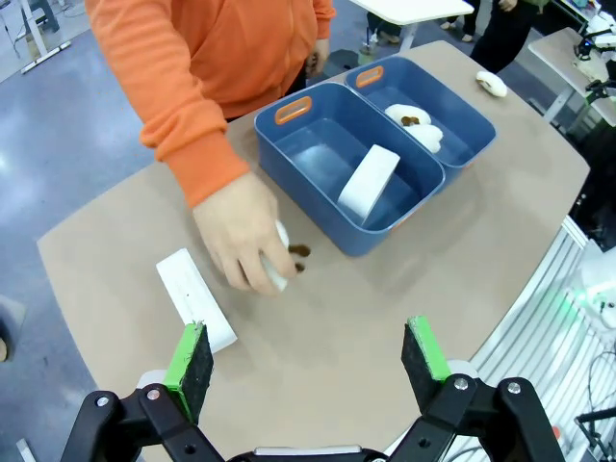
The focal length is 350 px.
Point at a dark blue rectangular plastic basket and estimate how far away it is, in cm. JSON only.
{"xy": [315, 134], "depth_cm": 64.1}
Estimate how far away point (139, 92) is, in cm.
35.6
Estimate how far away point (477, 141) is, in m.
0.65
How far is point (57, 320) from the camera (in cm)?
117.3
